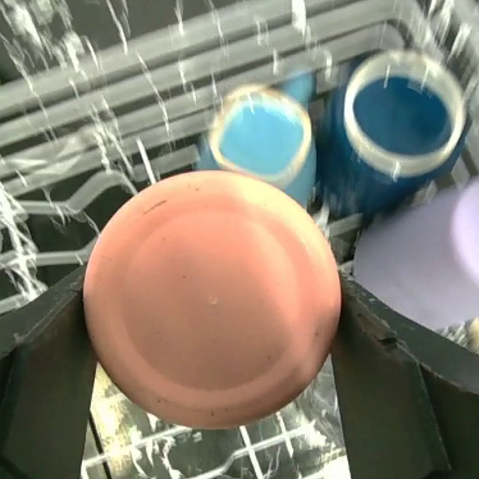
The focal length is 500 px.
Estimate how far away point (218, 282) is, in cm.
11.3
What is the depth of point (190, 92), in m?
0.41
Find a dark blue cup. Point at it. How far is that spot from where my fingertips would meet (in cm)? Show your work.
Where the fingertips would meet: pixel (219, 283), depth ≈ 14.9 cm
Dark blue cup: pixel (393, 127), depth ≈ 29.6 cm
Ahead = object depth − fingertip depth = 29.6 − 14.9 = 14.7 cm
Right of the fingertips ≈ 10.2 cm
Down from the fingertips ≈ -7.3 cm
Total distance = √(ahead² + right² + down²) = √(14.7² + 10.2² + (-7.3)²) = 19.3 cm
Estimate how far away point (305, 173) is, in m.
0.28
